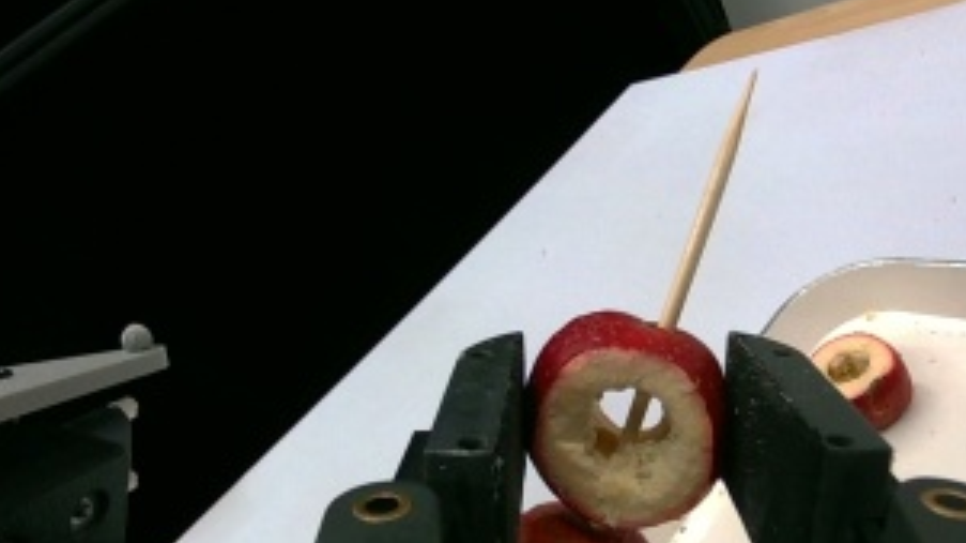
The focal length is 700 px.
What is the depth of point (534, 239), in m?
0.48
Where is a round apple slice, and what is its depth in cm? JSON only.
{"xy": [630, 477], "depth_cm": 8.1}
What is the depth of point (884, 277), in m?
0.23
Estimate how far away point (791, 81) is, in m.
0.41
